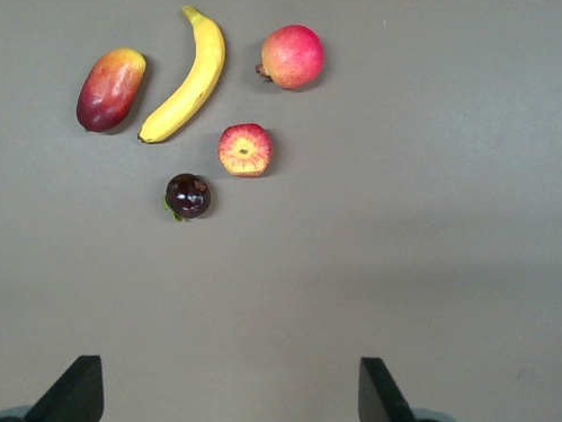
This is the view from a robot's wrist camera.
Input: Please give distance of the apple located at (246, 151) from point (181, 345). (Unit: millimetres) Answer in JSON.
Output: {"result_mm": 305}
Input: When you look at this picture and think about how far things are from the camera, which would you say is nearer, point (181, 345) or the apple located at (246, 151)? Answer in JSON.
Output: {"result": "apple located at (246, 151)"}
Input: I'd like the distance from the camera to the banana located at (202, 76). (Unit: millimetres) Answer in JSON.
Output: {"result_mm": 562}
